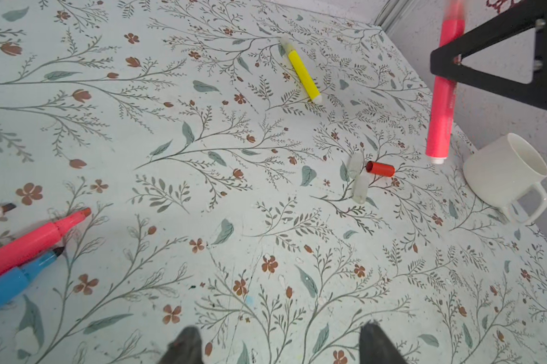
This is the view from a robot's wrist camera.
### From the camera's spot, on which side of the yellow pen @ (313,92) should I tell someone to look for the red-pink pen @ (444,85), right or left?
right

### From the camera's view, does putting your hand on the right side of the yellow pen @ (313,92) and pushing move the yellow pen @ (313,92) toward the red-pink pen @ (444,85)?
no

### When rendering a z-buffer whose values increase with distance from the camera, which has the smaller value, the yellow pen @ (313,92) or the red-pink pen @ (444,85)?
the red-pink pen

